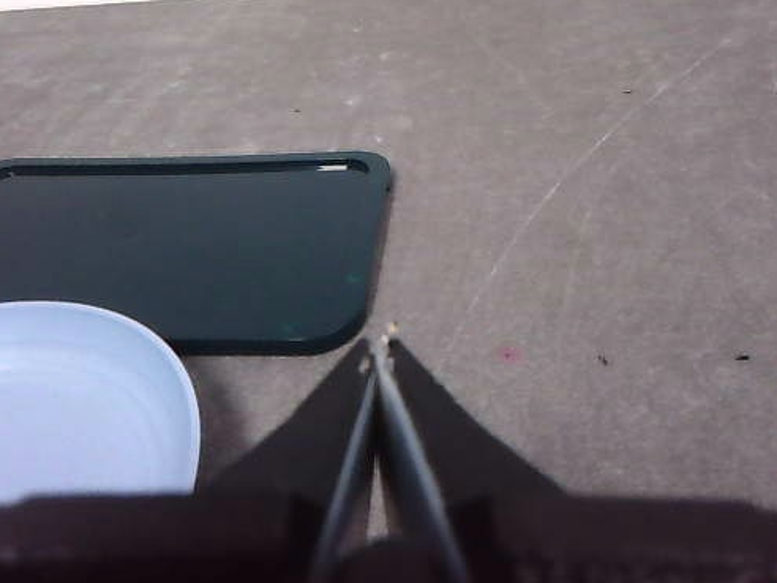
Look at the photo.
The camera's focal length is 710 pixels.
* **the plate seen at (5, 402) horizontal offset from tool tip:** 15.7cm to the left.
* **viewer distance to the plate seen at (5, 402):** 30.1cm.
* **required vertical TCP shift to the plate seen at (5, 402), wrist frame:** 10.9cm down.
